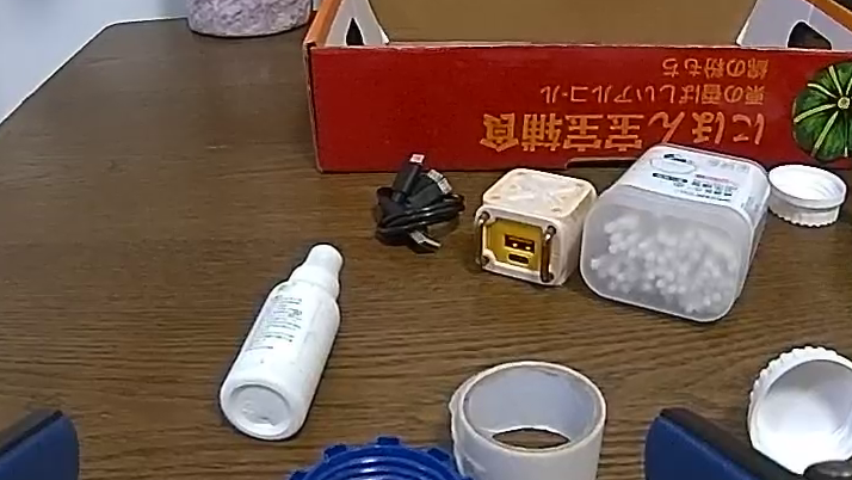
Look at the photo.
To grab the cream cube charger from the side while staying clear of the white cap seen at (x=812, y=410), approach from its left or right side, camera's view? Left
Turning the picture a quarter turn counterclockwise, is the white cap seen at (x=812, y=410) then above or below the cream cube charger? Above
